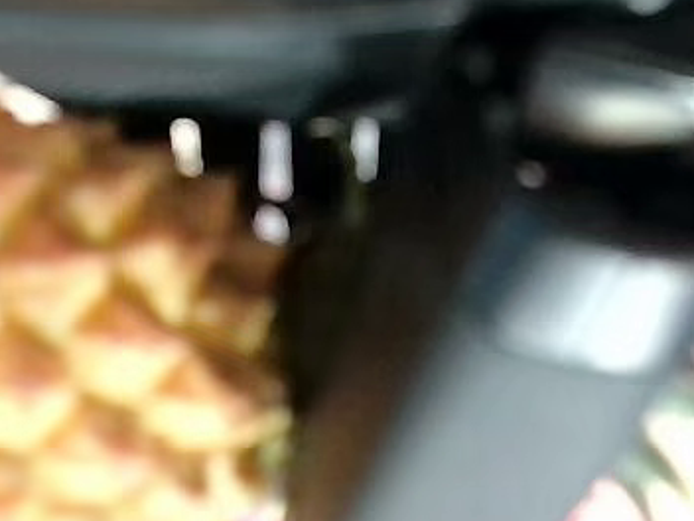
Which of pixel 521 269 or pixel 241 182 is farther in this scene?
pixel 241 182

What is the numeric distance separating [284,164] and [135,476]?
5.8 centimetres

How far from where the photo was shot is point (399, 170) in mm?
70

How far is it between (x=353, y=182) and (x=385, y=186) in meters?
0.03

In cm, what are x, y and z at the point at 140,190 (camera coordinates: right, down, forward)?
(-3.2, -1.1, 9.1)

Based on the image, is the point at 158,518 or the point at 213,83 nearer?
the point at 213,83

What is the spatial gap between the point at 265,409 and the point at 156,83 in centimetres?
5.1

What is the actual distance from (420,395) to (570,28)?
1.37 inches

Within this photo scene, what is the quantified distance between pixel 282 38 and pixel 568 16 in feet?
0.08

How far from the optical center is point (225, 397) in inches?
3.58

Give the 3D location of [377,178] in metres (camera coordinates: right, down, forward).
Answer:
(0.004, -0.010, 0.079)

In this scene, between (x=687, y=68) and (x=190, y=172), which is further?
(x=190, y=172)

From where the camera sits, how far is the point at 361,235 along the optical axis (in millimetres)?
78

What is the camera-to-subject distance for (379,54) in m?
0.07

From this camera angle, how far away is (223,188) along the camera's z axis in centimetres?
9.9

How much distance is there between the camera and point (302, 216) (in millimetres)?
106

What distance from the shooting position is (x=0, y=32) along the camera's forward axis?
5.8cm

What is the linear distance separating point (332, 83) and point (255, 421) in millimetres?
53

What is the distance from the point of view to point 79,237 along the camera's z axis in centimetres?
8.7

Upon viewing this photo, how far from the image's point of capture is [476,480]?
0.07m

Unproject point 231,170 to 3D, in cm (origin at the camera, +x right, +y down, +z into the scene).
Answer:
(-2.0, -1.6, 10.5)
